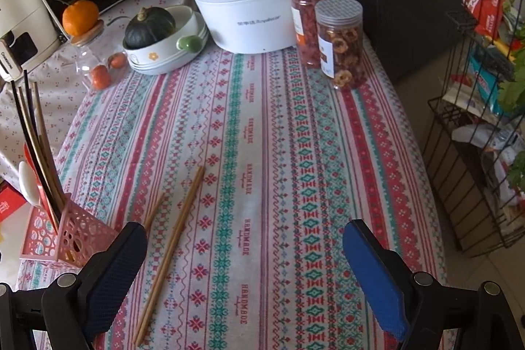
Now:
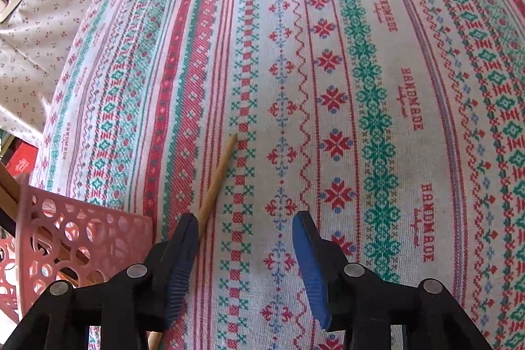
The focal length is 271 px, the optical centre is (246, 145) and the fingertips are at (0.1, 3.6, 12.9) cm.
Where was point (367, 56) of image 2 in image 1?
[232, 157]
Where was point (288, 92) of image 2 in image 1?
[190, 175]
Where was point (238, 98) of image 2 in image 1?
[167, 176]
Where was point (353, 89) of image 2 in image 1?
[221, 175]
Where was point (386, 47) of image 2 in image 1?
[243, 153]
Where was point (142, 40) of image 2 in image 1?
[121, 135]
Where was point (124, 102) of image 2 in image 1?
[108, 171]
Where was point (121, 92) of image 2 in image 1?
[107, 165]
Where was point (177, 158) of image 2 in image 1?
[135, 204]
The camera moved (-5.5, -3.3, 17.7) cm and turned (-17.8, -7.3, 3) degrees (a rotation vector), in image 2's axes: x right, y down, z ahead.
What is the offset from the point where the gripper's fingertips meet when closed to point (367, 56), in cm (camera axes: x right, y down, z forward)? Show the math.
Match in image 1: (232, 157)
Lens distortion: too large to triangulate
Depth by eye ~ 15.5 cm
Right of the camera ~ 7.8 cm
Down from the camera ~ -5.7 cm
From the fingertips = (right, down, depth) - fingertips = (7.8, -5.7, 15.5) - (0.1, 3.6, 12.9) = (7.7, -9.3, 2.6) cm
If I closed now, would that point be between the fingertips? no
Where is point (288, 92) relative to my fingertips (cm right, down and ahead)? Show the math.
Match in image 1: (190, 175)
Lens distortion: small
With the camera's turn undone = (190, 175) rotated by (17.8, 7.3, -3) degrees = (224, 92)
Parallax in x = 224 - 288 = -64 px
Pixels from centre = 224 - 246 = -22 px
Depth = (focal length * move right - pixels from centre * move ahead) / parallax = (271 * (-5.5) - (-22) * 17.7) / (-64) = (-1490.5 - (-389.4)) / (-64) = -1101.1 / (-64) = 17.2 cm
Right of the camera = (x - centre x) * depth / focal length = (288 - 246) * 17.2 / 271 = 2.7 cm
Down from the camera = (y - centre y) * depth / focal length = (92 - 145) * 17.2 / 271 = -3.4 cm
From the fingertips = (right, down, depth) - fingertips = (2.7, -3.4, 17.2) - (0.1, 3.6, 12.9) = (2.6, -7.0, 4.3) cm
If I closed now, would that point be between the fingertips? no
